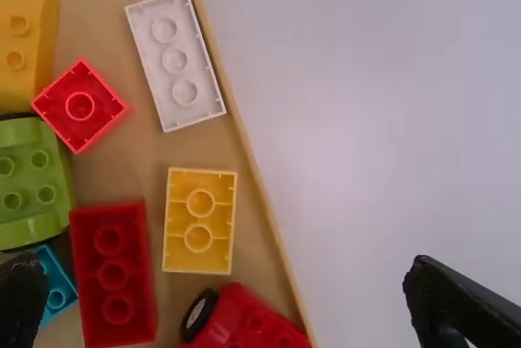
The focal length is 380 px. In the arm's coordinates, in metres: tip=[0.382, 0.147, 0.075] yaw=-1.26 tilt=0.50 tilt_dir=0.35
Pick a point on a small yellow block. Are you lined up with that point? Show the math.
Small yellow block: at (200, 220)
Going straight down, the gripper lands at: (227, 221)
Error right in the picture ≈ -0.013 m
Error up in the picture ≈ 0.000 m
Picture right, in the arm's axes = (cos(yaw), sin(yaw)) = (cos(-1.26), sin(-1.26)) = (0.306, -0.952)
Picture up, in the arm's axes = (-sin(yaw), cos(yaw)) = (0.952, 0.306)
Move = error right × picture right + error up × picture up = -0.013 × (0.306, -0.952) + 0.000 × (0.952, 0.306) = (-0.004, 0.012) m
New position = tip + move = (0.382, 0.147) + (-0.004, 0.012) = (0.378, 0.159) m
Length of the move = √((-0.004)² + 0.012²) = 0.013 m
Lined up (within 0.02 m)? 0.013 < 0.02, so yes
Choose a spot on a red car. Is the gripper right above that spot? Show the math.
Red car: at (245, 334)
Going straight down, the gripper lands at: (227, 221)
Error right in the picture ≈ 0.008 m
Error up in the picture ≈ -0.052 m
Picture right, in the arm's axes = (cos(yaw), sin(yaw)) = (cos(-1.26), sin(-1.26)) = (0.306, -0.952)
Picture up, in the arm's axes = (-sin(yaw), cos(yaw)) = (0.952, 0.306)
Move = error right × picture right + error up × picture up = 0.008 × (0.306, -0.952) + (-0.052) × (0.952, 0.306) = (-0.047, -0.024) m
New position = tip + move = (0.382, 0.147) + (-0.047, -0.024) = (0.335, 0.123) m
Length of the move = √((-0.047)² + (-0.024)²) = 0.053 m
Lined up (within 0.02 m)? 0.053 ≥ 0.02, so no
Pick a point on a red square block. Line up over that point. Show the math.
Red square block: at (81, 106)
Going straight down, the gripper lands at: (227, 221)
Error right in the picture ≈ -0.067 m
Error up in the picture ≈ 0.053 m
Picture right, in the arm's axes = (cos(yaw), sin(yaw)) = (cos(-1.26), sin(-1.26)) = (0.306, -0.952)
Picture up, in the arm's axes = (-sin(yaw), cos(yaw)) = (0.952, 0.306)
Move = error right × picture right + error up × picture up = -0.067 × (0.306, -0.952) + 0.053 × (0.952, 0.306) = (0.030, 0.080) m
New position = tip + move = (0.382, 0.147) + (0.030, 0.080) = (0.412, 0.227) m
Length of the move = √(0.030² + 0.080²) = 0.085 m
Lined up before moving (within 0.02 m)? 0.085 ≥ 0.02, so no
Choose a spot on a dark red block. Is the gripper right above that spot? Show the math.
Dark red block: at (114, 272)
Going straight down, the gripper lands at: (227, 221)
Error right in the picture ≈ -0.053 m
Error up in the picture ≈ -0.024 m
Picture right, in the arm's axes = (cos(yaw), sin(yaw)) = (cos(-1.26), sin(-1.26)) = (0.306, -0.952)
Picture up, in the arm's axes = (-sin(yaw), cos(yaw)) = (0.952, 0.306)
Move = error right × picture right + error up × picture up = -0.053 × (0.306, -0.952) + (-0.024) × (0.952, 0.306) = (-0.039, 0.043) m
New position = tip + move = (0.382, 0.147) + (-0.039, 0.043) = (0.343, 0.190) m
Length of the move = √((-0.039)² + 0.043²) = 0.058 m
Lined up (within 0.02 m)? 0.058 ≥ 0.02, so no
